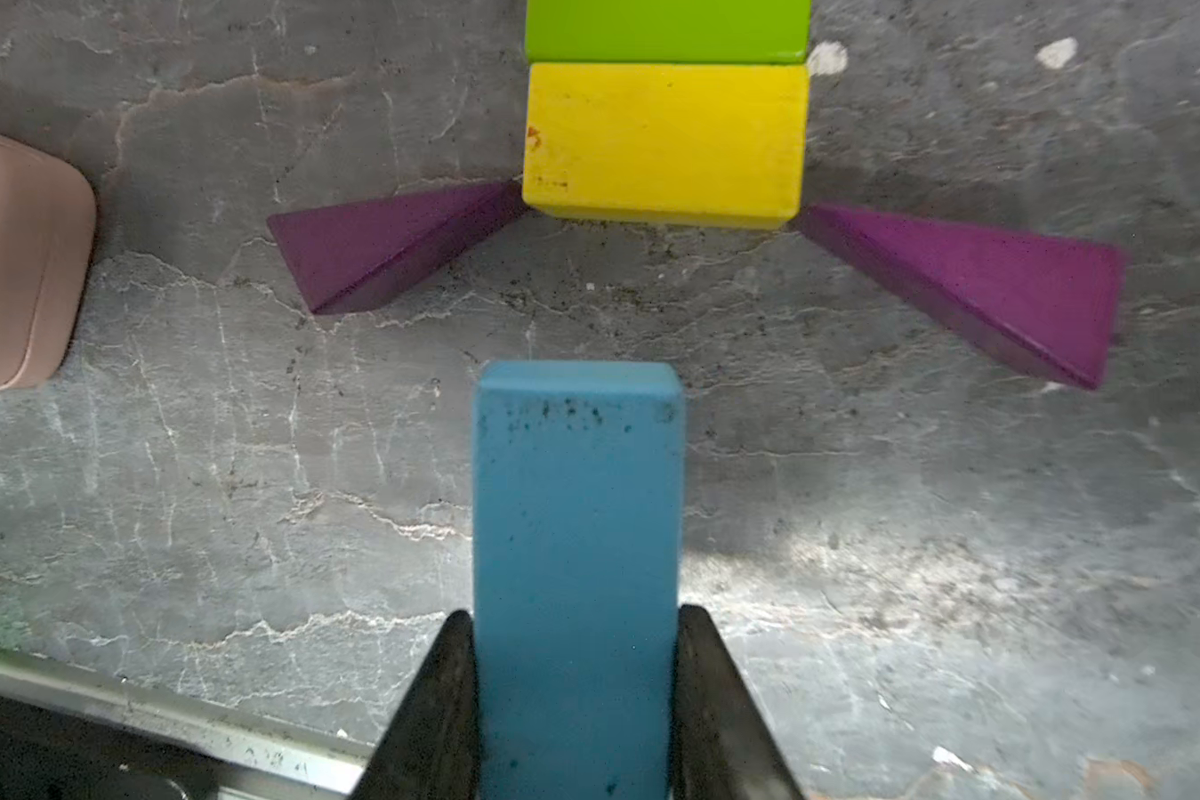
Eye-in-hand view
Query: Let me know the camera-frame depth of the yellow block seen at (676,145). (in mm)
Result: 127 millimeters
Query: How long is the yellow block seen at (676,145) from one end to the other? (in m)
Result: 0.059 meters
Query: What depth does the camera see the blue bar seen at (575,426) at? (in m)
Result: 0.079 meters
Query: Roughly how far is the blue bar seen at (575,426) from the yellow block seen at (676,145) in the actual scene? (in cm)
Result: 7.1 centimeters
